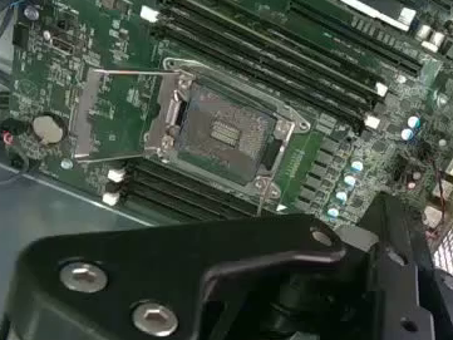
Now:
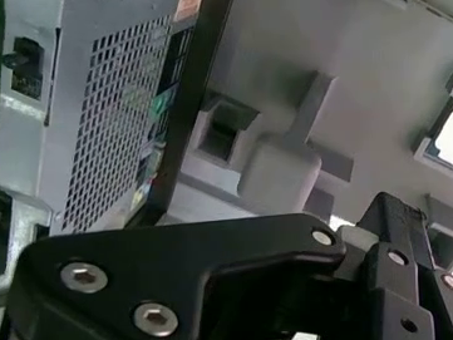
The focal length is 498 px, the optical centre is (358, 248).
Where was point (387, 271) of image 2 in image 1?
on the gripper
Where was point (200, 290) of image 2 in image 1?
on the gripper
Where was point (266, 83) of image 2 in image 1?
out of view
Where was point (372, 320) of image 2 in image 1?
on the gripper
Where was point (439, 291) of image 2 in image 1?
on the gripper
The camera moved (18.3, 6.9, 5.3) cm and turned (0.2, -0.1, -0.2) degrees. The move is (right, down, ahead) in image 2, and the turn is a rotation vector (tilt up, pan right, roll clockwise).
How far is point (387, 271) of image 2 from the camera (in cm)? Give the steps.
Same point in image 1: it moves with the camera, so can't triangulate
Depth by eye ≈ 11.4 cm
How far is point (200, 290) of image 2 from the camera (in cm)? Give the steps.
Same point in image 1: it moves with the camera, so can't triangulate
Depth by eye ≈ 8.1 cm
